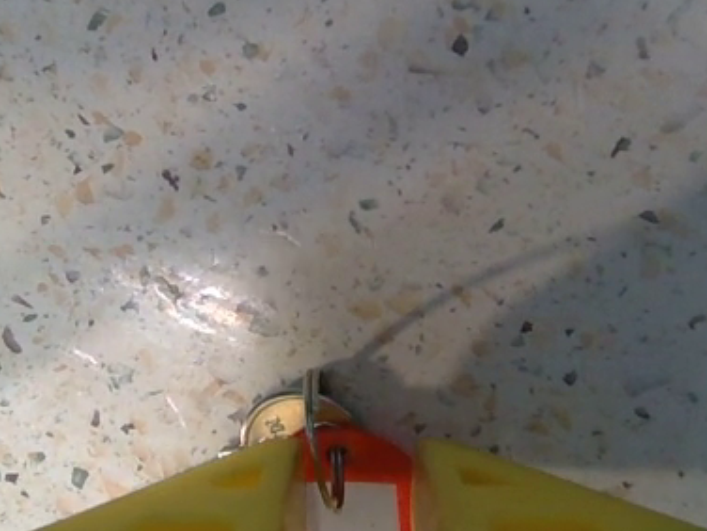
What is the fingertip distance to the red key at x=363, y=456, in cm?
0.4 cm
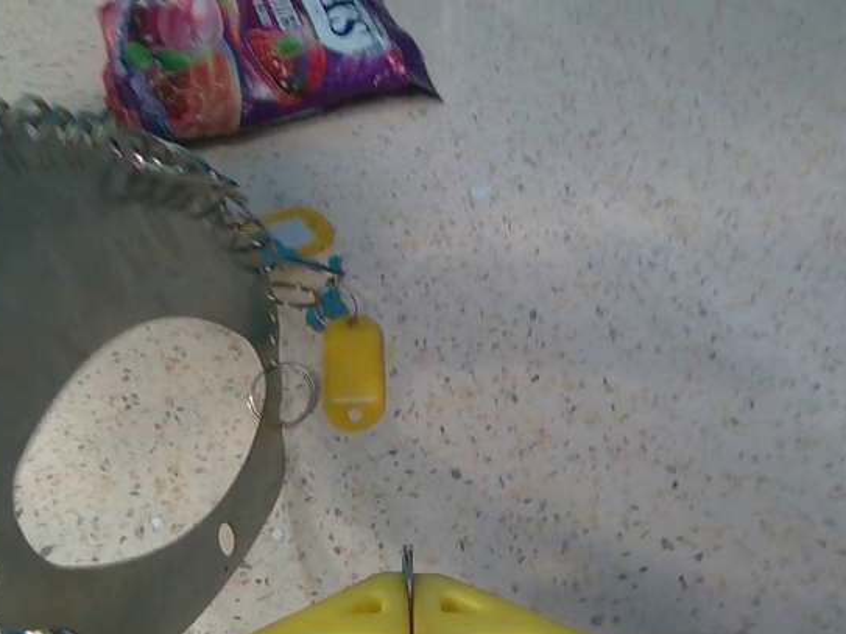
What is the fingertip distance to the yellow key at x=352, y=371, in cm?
14.3 cm
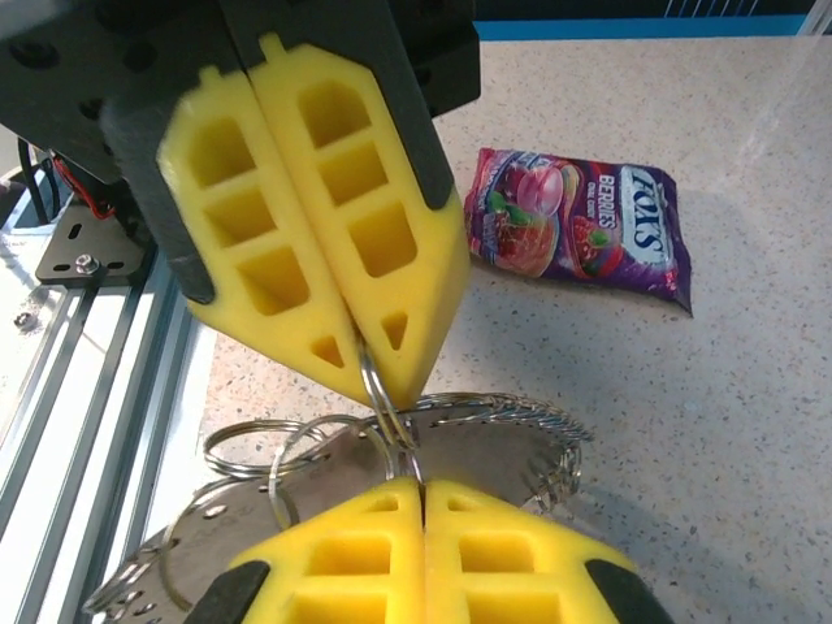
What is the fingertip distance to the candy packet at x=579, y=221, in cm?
29.1 cm
